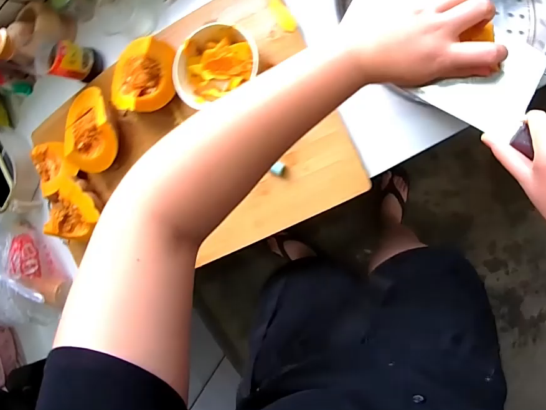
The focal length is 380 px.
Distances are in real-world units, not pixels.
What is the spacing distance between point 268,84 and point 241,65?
222 mm

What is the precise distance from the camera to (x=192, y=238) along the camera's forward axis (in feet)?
0.91

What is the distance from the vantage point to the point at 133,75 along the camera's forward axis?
0.51 metres

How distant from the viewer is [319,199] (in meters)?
0.54

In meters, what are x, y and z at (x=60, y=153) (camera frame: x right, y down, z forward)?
(-0.369, -0.073, 0.579)

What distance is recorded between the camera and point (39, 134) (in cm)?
63.5

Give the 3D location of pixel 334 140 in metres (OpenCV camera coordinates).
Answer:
(0.084, -0.089, 0.519)

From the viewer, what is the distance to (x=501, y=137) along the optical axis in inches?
11.36

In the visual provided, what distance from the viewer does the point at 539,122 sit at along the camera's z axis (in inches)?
9.85

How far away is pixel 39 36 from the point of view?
50.2cm

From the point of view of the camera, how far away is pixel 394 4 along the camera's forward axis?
0.29 m

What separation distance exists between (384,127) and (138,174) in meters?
0.36

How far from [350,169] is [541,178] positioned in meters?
0.30

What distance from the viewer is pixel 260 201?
0.56m

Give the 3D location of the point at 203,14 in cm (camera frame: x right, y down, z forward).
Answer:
(-12.2, -28.9, 54.5)
